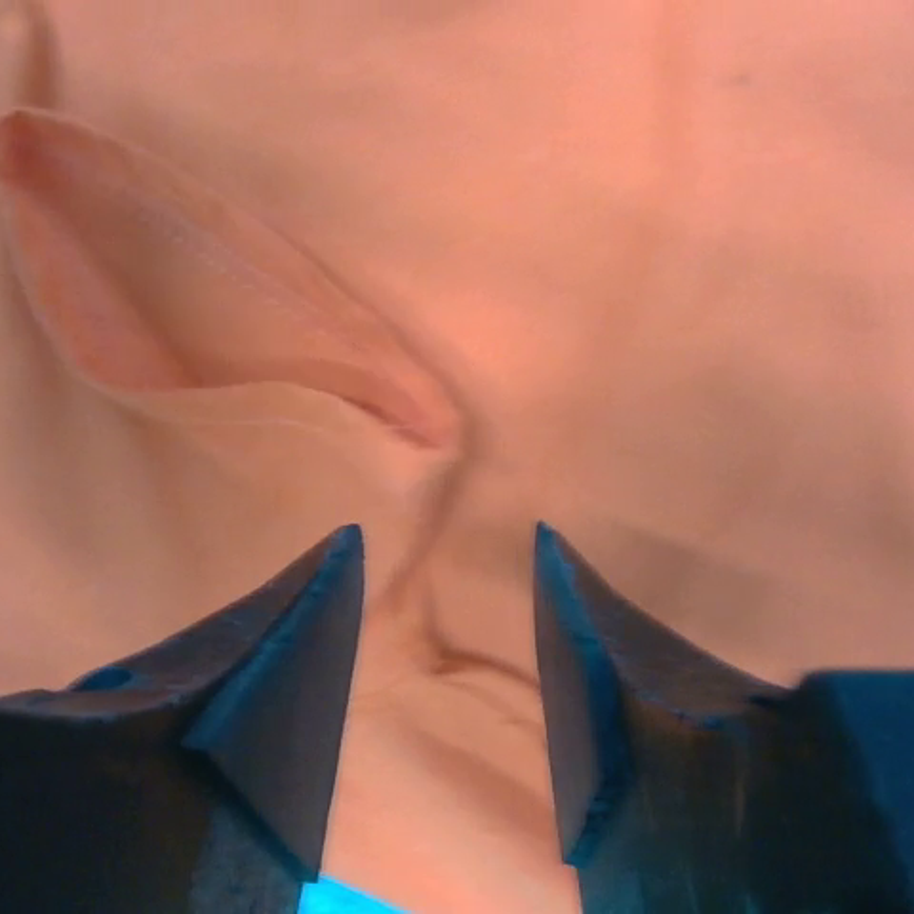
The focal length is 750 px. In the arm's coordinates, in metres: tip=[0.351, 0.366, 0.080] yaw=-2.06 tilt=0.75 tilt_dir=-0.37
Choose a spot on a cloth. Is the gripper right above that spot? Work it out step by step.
Cloth: at (688, 284)
Spot straight below the gripper: (480, 489)
Error right in the picture: about 0.055 m
Error up in the picture: about 0.056 m
Picture right, in the arm's axes = (cos(yaw), sin(yaw)) = (cos(-2.06), sin(-2.06)) = (-0.470, -0.883)
Picture up, in the arm's axes = (-sin(yaw), cos(yaw)) = (0.883, -0.470)
Move = error right * picture right + error up * picture up = 0.055 * (-0.470, -0.883) + 0.056 * (0.883, -0.470) = (0.024, -0.075) m
Target = tip + move = (0.351, 0.366) + (0.024, -0.075) = (0.375, 0.291) m
Length of the move = sqrt(0.024^2 + (-0.075)^2) = 0.079 m
Lined up (within 0.02 m)? 0.079 >= 0.02, so no
